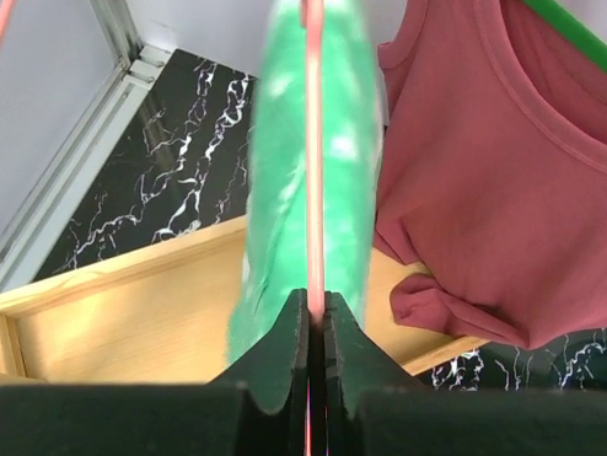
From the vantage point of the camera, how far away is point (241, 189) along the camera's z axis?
2.062 feet

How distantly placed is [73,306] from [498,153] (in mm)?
475

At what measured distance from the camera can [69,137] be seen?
659 millimetres

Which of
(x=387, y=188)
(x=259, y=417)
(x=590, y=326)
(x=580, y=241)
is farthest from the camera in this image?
(x=387, y=188)

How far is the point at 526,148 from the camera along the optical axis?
34.1 cm

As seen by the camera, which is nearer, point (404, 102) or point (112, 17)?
point (404, 102)

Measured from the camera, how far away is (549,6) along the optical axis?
0.283 metres

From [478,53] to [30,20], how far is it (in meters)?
0.483

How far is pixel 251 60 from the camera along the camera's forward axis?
26.49 inches

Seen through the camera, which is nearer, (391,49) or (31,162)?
(391,49)

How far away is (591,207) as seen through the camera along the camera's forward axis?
0.325 metres

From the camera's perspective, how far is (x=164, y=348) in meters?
0.542

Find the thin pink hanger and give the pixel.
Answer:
[312,128]

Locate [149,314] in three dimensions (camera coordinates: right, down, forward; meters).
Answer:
(-0.176, 0.099, 0.555)

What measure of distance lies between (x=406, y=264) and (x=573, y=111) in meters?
0.314

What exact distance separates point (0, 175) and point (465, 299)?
561 mm

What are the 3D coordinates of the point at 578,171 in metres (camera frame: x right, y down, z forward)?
(0.188, -0.039, 0.318)

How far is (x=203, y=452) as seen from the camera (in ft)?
0.101
